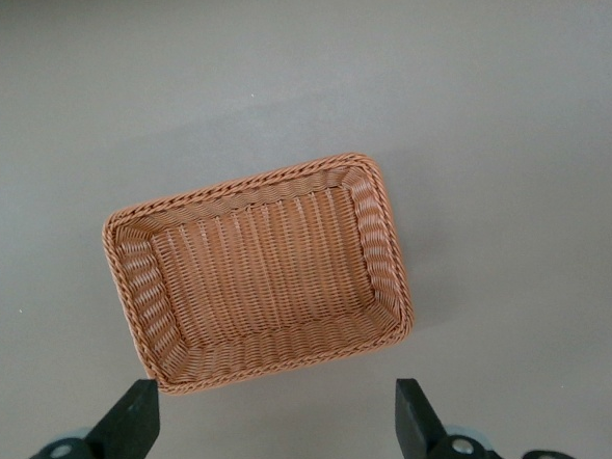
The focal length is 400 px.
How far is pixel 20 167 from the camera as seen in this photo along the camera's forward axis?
20.76 inches

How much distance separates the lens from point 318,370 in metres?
0.567

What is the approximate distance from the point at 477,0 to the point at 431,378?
508 millimetres

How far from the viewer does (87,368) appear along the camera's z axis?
0.562 metres

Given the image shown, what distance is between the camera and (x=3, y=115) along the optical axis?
519 mm

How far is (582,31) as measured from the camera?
0.517 meters

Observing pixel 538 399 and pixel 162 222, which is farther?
pixel 538 399

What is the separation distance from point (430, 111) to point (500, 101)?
92 mm

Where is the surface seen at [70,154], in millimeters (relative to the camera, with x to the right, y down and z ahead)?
(-311, -99, 526)

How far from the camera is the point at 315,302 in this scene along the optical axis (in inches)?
21.70

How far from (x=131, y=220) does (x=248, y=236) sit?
14.6cm

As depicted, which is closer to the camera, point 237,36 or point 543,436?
point 237,36

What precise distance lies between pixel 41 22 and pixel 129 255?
12.43 inches

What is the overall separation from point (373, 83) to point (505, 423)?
51.8 centimetres

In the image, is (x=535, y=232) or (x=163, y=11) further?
(x=535, y=232)

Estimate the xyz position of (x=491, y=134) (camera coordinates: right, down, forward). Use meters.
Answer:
(0.245, -0.125, 0.531)

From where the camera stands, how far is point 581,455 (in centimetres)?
58.8

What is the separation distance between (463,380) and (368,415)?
146 millimetres

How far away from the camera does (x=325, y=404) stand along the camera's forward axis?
574 mm

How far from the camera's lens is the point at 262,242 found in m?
0.539

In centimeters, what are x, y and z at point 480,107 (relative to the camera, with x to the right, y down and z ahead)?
(22.8, -15.9, 52.7)
